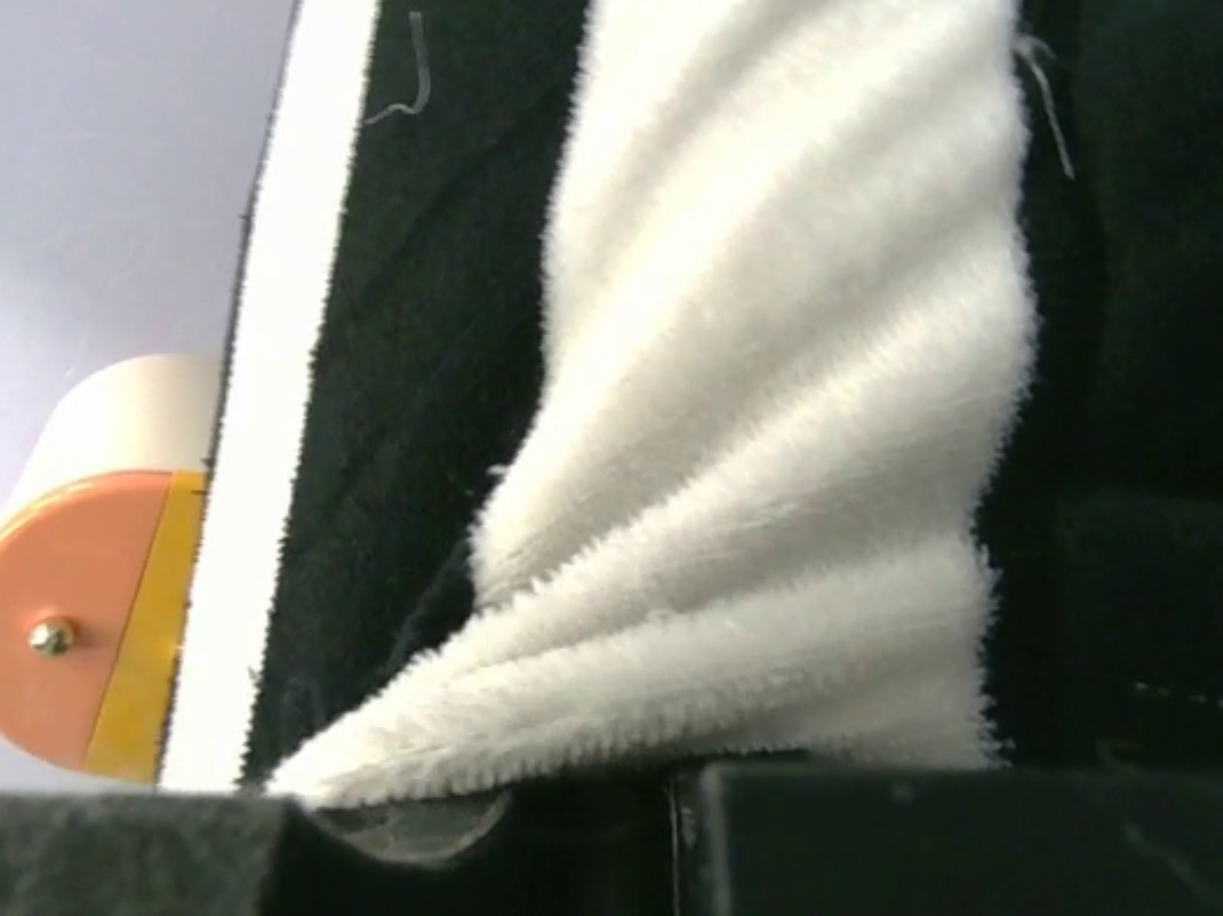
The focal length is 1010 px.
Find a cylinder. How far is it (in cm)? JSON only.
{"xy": [82, 617], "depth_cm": 54.6}
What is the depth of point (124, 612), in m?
0.553
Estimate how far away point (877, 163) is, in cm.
11.2
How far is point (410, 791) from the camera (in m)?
0.079
